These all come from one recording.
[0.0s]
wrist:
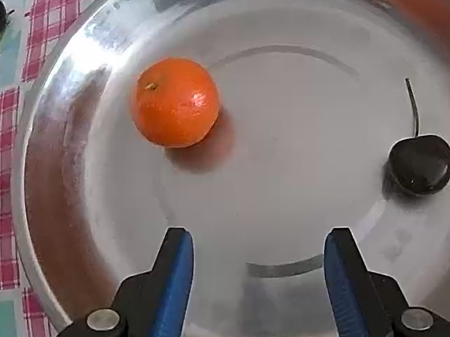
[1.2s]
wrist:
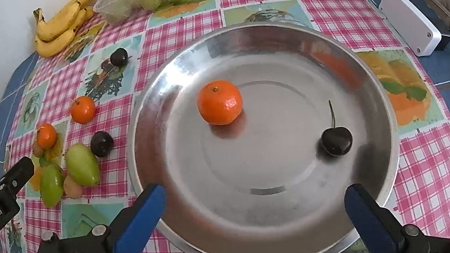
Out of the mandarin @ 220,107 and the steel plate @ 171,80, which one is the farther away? The steel plate.
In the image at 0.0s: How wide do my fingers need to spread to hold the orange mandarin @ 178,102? 4.1 cm.
